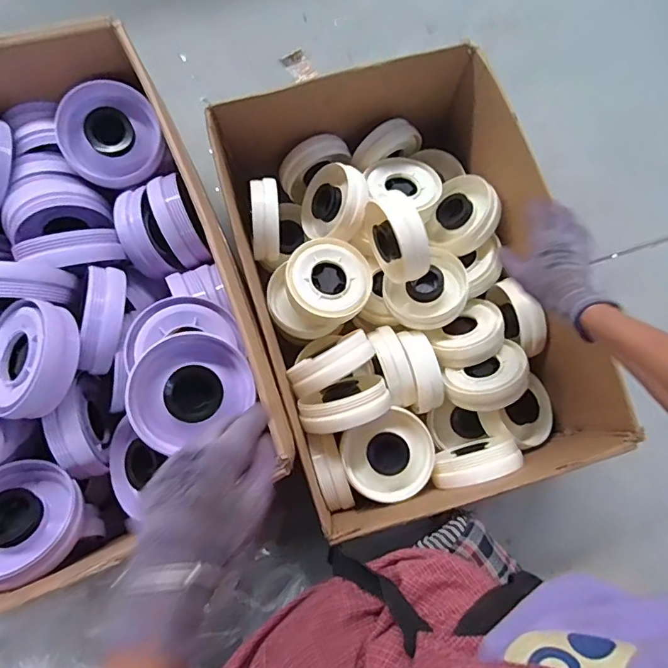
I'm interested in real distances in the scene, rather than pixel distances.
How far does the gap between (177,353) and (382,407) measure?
0.990 feet

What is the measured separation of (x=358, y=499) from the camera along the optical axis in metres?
0.686

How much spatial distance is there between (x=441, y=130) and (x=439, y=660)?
2.517 ft

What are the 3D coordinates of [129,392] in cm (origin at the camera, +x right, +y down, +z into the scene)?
(-20.8, 6.0, 48.2)

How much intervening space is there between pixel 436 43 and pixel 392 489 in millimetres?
901

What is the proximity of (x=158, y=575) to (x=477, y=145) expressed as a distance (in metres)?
0.764

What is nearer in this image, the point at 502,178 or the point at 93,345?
the point at 93,345

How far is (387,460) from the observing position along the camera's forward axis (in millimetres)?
662

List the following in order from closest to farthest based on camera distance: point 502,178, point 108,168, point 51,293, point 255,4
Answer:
point 51,293
point 108,168
point 502,178
point 255,4

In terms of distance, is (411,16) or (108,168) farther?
(411,16)

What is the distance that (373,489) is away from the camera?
27.08 inches

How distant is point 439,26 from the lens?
100.0 cm

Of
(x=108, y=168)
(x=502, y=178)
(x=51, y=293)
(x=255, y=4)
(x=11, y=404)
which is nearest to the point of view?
(x=11, y=404)

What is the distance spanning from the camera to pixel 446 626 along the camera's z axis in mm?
397

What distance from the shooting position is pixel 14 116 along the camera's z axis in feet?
2.104

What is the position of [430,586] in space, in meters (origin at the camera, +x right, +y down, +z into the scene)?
(0.088, 0.231, 0.432)

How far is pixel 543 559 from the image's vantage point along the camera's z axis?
2.645 ft

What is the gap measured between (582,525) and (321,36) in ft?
3.522

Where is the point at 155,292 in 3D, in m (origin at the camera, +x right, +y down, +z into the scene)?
(-0.256, -0.059, 0.679)

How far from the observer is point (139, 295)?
667mm

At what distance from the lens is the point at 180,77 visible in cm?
98.4

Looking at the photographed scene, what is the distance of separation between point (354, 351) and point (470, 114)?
0.437 meters

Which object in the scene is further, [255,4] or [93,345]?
[255,4]
